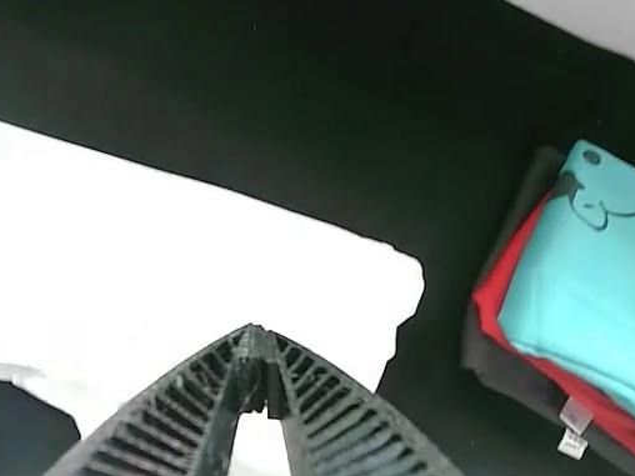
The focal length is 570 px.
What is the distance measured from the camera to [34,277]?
0.322m

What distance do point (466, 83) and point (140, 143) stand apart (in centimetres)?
22.1

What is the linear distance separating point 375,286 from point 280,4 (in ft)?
0.675

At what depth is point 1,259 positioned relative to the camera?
0.321 meters

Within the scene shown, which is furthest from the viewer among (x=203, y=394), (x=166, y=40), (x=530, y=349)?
(x=166, y=40)

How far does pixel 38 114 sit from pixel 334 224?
0.200 meters

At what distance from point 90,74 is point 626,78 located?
14.31 inches

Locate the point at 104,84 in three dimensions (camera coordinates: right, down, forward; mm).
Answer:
(-138, -100, 364)

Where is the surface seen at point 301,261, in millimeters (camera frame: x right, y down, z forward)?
(-10, 15, 348)

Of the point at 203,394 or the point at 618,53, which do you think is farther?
the point at 618,53

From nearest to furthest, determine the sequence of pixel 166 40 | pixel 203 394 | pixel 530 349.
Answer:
1. pixel 203 394
2. pixel 530 349
3. pixel 166 40

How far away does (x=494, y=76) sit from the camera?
1.311 ft

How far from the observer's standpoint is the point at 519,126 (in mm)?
391

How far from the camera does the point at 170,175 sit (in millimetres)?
351

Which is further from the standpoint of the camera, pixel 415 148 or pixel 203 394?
pixel 415 148

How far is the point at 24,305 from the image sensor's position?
0.316 m

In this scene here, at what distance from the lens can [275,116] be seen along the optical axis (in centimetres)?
37.2

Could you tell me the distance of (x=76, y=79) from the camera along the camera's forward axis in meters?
0.363

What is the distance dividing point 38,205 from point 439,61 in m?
0.278

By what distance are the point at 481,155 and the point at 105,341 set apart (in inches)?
10.38

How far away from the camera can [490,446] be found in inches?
13.11

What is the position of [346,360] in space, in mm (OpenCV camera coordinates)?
(17, 72, 335)

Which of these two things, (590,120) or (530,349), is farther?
(590,120)
